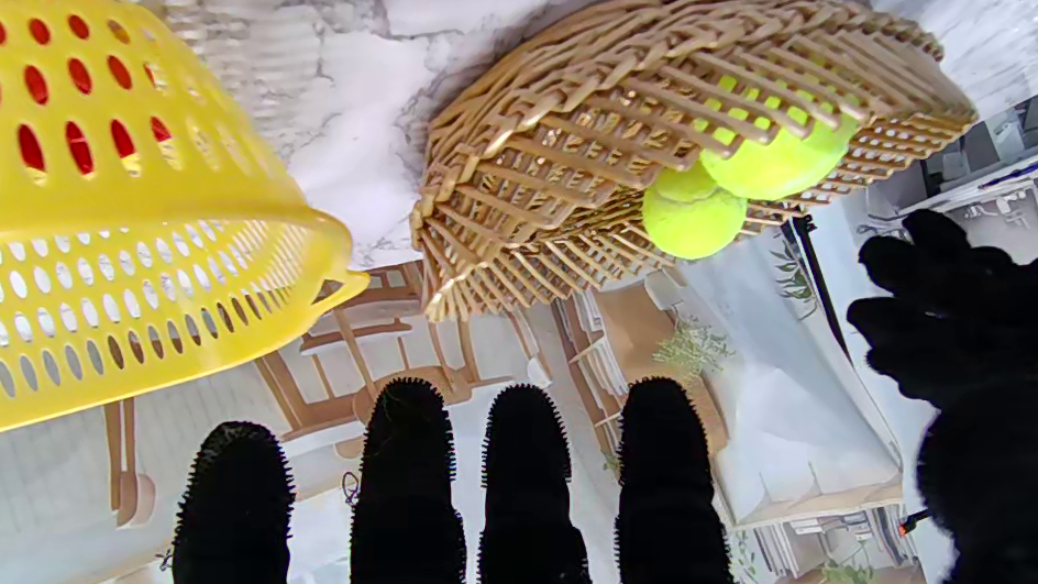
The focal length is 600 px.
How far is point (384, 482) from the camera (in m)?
0.11
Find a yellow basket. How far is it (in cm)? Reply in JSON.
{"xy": [92, 250], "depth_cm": 21.4}
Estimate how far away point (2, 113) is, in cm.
10.1
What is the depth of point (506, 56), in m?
0.22
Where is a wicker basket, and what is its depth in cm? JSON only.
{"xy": [586, 112], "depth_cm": 20.1}
